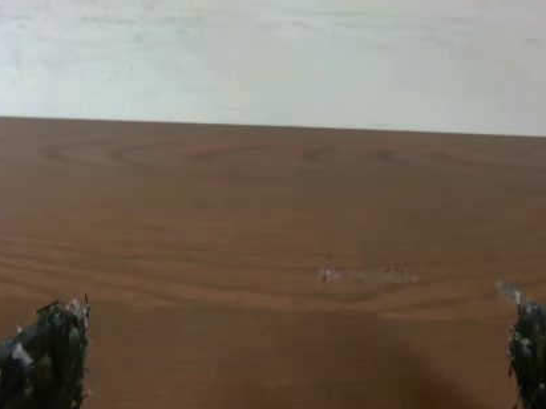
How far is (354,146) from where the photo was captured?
56.1 centimetres

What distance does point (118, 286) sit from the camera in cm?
34.7

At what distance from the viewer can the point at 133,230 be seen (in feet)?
1.347

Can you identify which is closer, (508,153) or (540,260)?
(540,260)

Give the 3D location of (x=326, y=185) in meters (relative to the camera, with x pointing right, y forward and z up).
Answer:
(0.060, 0.478, 0.022)

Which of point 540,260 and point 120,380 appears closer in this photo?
point 120,380

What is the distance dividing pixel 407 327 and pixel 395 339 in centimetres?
1.5

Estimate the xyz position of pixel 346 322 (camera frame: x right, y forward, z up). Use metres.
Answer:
(0.054, 0.314, -0.085)

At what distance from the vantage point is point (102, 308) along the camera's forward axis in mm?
328

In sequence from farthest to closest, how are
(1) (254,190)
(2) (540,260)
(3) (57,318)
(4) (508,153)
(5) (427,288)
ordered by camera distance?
(4) (508,153) > (1) (254,190) > (2) (540,260) > (5) (427,288) > (3) (57,318)

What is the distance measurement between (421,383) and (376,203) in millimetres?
209

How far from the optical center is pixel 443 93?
56.6 cm

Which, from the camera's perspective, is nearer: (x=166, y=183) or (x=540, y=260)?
(x=540, y=260)

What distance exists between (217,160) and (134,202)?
0.120 metres

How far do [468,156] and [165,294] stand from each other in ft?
1.340

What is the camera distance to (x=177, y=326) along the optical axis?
314 millimetres

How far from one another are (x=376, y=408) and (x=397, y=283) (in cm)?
11.2

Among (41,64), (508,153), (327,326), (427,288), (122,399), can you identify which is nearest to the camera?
(122,399)

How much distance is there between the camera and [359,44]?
54.4 centimetres

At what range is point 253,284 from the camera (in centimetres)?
34.7

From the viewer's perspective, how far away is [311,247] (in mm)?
388

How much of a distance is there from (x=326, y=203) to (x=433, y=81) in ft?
0.831

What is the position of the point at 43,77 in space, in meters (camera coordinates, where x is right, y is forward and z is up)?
(-0.323, 0.611, 0.179)
